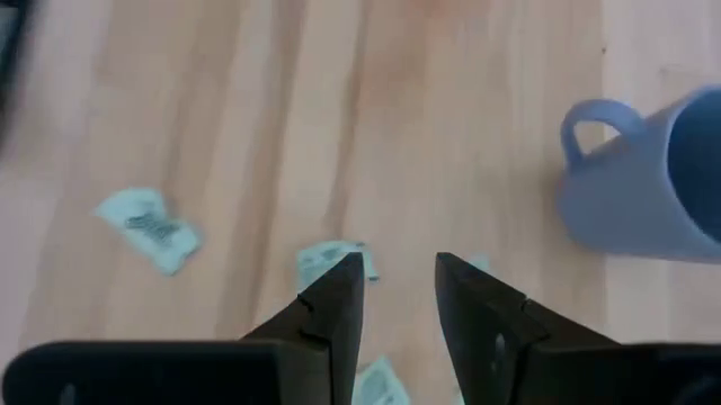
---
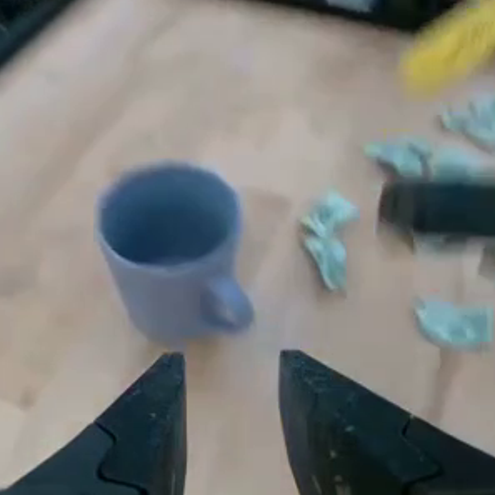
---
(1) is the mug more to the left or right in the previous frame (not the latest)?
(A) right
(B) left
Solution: (A) right
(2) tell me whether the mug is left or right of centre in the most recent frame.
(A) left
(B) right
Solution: (A) left
